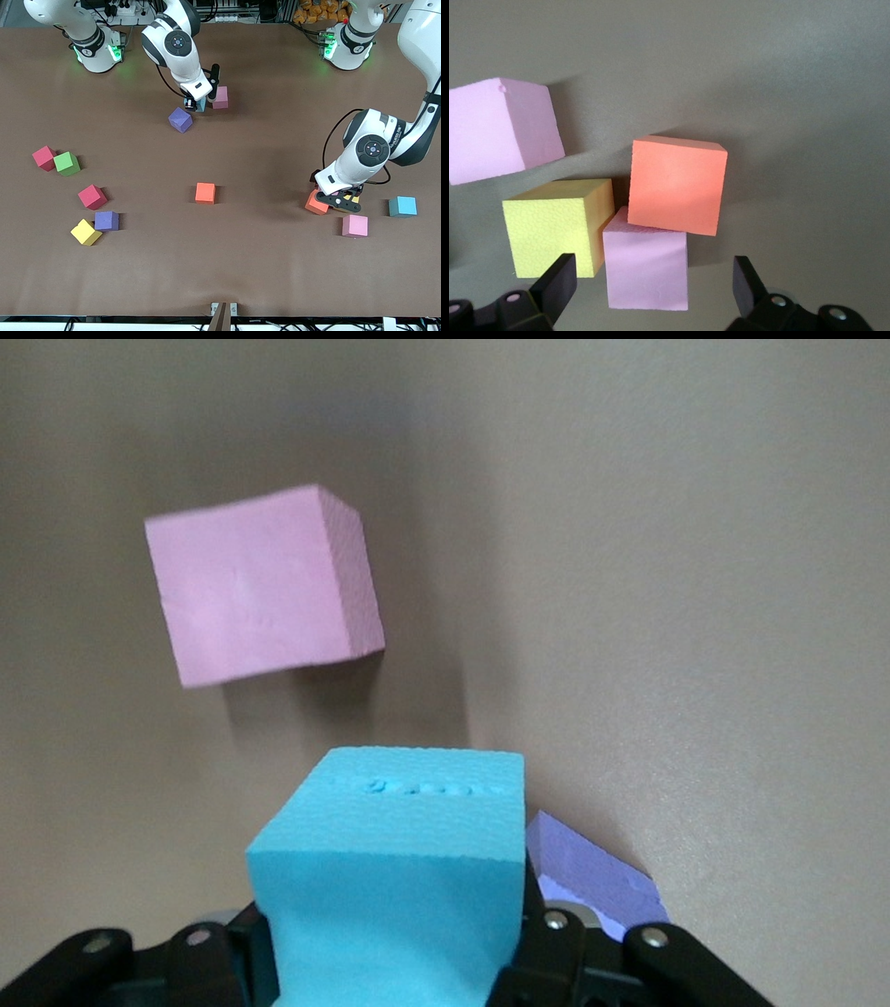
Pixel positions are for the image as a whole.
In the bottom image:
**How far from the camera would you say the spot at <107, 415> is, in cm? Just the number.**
24.6

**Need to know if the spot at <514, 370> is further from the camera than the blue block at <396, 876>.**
Yes

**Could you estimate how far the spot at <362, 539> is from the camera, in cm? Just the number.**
23.0

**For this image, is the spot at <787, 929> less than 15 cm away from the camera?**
No

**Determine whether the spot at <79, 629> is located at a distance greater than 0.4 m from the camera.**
No

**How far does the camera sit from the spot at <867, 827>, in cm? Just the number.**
22.3

